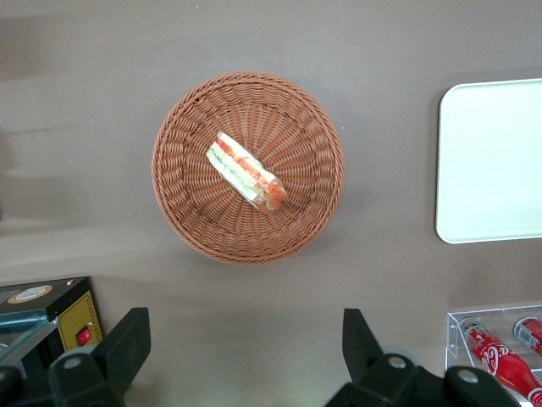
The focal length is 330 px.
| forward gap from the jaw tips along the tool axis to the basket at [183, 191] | 15.3in |
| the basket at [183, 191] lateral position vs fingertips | left: 5.3in |
